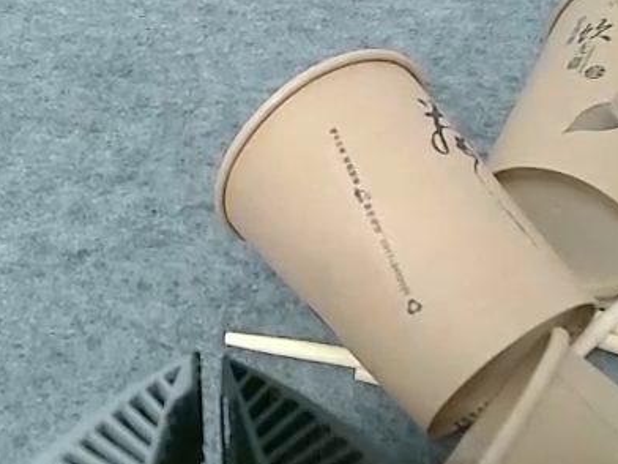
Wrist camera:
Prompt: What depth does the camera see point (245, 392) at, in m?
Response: approx. 0.120 m

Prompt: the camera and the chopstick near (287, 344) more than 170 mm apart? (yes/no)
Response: yes

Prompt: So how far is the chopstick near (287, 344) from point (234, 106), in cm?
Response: approx. 11.2 cm

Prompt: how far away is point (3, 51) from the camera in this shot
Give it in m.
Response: approx. 0.302 m

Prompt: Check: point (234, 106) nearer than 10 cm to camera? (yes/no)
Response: no

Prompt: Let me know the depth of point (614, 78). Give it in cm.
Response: approx. 20.7 cm

